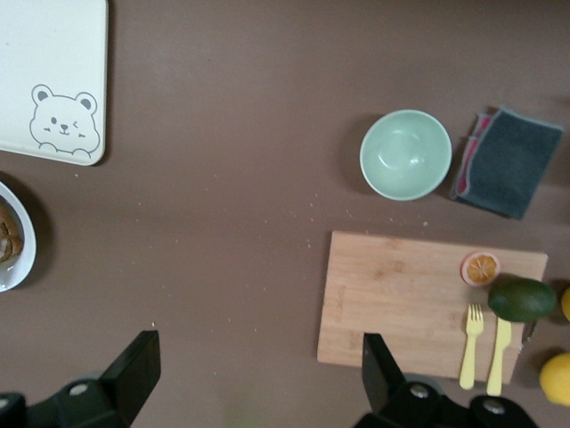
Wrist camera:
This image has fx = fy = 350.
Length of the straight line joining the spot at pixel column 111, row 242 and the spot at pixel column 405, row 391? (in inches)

23.2in

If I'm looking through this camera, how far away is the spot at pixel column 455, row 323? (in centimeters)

55.5cm

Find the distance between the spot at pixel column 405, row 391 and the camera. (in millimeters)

105mm

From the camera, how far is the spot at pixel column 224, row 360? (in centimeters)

63.0cm

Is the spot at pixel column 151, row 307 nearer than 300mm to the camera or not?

No

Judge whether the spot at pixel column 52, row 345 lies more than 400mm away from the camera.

Yes

